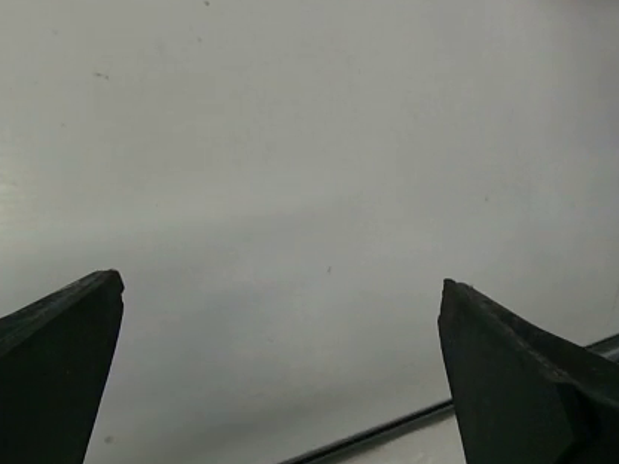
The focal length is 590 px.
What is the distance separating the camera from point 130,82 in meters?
0.32

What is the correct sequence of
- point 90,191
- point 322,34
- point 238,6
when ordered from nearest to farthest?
point 90,191
point 238,6
point 322,34

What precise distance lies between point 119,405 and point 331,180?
183 millimetres

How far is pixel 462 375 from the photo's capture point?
0.13 meters

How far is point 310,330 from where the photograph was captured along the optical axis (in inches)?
14.48

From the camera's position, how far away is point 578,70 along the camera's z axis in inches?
19.57

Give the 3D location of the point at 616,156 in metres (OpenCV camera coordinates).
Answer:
(0.274, -0.067, 0.520)

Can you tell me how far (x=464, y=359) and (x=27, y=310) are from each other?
9.0 centimetres

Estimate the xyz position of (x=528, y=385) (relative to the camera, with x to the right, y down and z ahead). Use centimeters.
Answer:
(3.4, 2.4, 9.0)

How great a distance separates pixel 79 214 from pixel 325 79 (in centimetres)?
17.4

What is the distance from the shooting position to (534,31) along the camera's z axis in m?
0.47

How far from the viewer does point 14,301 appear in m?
0.29

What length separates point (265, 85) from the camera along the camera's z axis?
0.36 metres

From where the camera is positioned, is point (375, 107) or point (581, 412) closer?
point (581, 412)

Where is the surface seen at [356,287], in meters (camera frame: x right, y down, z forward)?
(0.031, 0.036, 0.385)

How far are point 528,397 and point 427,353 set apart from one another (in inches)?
13.07

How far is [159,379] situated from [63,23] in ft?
0.65

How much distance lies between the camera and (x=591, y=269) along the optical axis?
0.50m

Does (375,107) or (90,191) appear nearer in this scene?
(90,191)

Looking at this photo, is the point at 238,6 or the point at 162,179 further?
the point at 238,6

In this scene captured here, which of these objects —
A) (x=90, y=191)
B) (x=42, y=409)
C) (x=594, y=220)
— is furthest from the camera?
(x=594, y=220)

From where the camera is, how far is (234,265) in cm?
34.4

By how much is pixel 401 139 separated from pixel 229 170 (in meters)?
0.13
